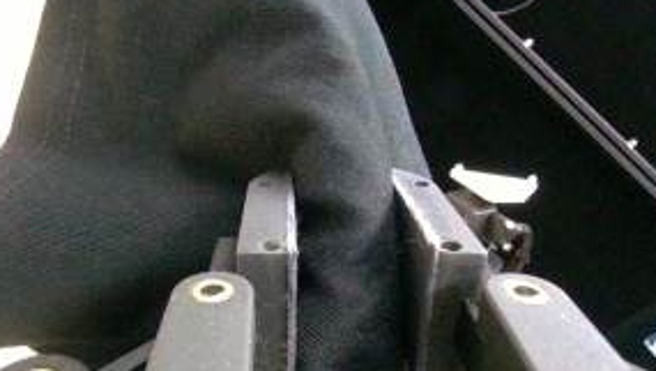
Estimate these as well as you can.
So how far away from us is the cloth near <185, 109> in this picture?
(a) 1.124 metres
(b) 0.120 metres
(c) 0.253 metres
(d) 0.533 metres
(b)
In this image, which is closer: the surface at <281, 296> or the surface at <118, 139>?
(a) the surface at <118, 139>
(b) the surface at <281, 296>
(b)
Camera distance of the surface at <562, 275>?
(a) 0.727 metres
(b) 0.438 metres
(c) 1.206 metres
(c)
